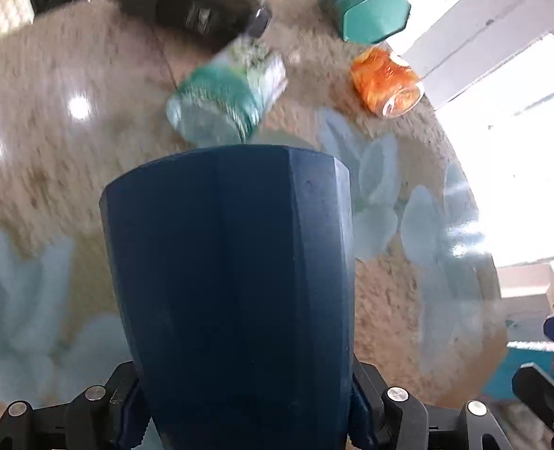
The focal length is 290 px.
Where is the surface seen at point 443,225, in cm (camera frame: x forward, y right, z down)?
(28.0, 18.2, -0.5)

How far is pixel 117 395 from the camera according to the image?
6.6 cm

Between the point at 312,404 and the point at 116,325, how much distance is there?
0.484 ft

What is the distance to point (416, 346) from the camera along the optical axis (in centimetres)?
23.1

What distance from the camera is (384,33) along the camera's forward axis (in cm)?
30.4

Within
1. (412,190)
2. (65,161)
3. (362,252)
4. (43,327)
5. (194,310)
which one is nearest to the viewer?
(194,310)

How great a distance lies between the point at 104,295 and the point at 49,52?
24.9cm

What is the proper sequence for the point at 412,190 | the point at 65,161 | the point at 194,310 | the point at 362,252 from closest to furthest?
1. the point at 194,310
2. the point at 65,161
3. the point at 362,252
4. the point at 412,190

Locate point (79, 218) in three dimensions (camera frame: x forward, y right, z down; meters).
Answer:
(0.164, -0.133, -0.008)

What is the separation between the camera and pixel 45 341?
0.136 metres

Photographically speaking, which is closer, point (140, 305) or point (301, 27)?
point (140, 305)

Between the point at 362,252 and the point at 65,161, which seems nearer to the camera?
the point at 65,161

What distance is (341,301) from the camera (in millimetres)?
69

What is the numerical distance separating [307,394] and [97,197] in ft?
0.597

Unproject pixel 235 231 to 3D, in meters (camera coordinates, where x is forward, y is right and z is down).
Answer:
(0.060, -0.009, 0.001)

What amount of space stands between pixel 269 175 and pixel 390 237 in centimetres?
21.2

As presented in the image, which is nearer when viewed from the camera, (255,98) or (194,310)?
(194,310)

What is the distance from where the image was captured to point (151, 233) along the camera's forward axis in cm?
6.1

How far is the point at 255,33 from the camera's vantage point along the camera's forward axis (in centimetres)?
21.1

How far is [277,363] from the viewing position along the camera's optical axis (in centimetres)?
6.1

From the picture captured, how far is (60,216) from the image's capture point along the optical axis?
15.9 centimetres

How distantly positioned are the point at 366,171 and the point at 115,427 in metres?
0.257
